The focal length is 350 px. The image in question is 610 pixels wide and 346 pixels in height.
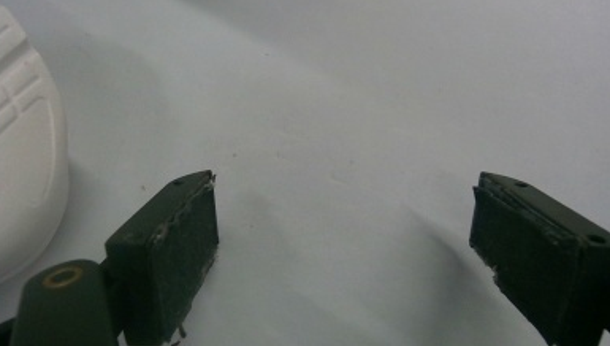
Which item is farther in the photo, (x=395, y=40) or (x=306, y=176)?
(x=395, y=40)

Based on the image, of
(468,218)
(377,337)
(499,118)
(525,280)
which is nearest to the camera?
(525,280)

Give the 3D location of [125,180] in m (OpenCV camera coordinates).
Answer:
(-0.057, 0.002, 0.112)

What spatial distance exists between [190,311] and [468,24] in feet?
0.583

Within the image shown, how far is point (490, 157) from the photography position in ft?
0.423

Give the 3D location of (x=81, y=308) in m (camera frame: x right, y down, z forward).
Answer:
(-0.033, 0.020, 0.052)

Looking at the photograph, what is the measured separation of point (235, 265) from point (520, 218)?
7.5 centimetres

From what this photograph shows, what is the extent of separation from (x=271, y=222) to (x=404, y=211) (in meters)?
0.044

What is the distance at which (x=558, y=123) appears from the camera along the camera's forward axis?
0.142m

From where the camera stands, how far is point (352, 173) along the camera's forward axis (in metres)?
0.120

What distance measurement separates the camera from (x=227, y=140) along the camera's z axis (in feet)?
0.403

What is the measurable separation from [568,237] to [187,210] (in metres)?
0.074

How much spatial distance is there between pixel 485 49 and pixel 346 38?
6.8 centimetres

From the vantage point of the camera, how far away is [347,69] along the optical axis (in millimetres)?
147

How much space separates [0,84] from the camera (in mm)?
79

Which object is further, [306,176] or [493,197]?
[306,176]

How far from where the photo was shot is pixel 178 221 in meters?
0.069

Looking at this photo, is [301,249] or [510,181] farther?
[301,249]

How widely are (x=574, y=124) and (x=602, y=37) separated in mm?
75

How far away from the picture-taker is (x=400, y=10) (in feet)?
0.563

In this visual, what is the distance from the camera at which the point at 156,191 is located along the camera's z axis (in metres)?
0.111

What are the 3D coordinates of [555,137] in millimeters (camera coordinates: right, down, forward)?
(103, -15, 137)

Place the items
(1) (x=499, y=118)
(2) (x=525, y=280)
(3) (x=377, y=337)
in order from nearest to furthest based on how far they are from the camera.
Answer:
(2) (x=525, y=280) < (3) (x=377, y=337) < (1) (x=499, y=118)
